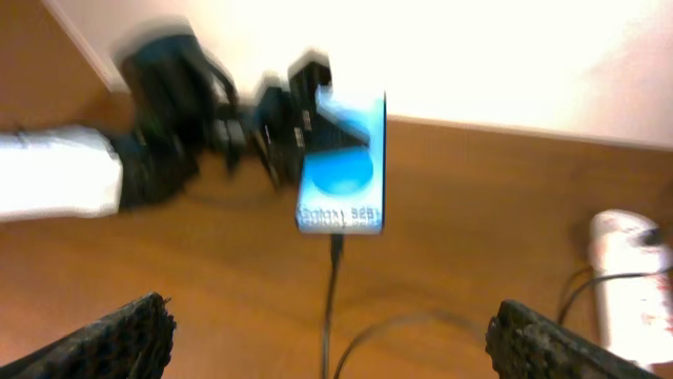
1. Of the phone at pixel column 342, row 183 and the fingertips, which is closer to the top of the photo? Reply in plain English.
The phone at pixel column 342, row 183 is closer to the top edge than the fingertips.
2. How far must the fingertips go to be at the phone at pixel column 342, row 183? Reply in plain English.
0.212 meters away.
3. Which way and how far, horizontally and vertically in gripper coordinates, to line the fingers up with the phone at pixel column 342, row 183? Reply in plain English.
Go 0.006 meters right and 0.051 meters down.
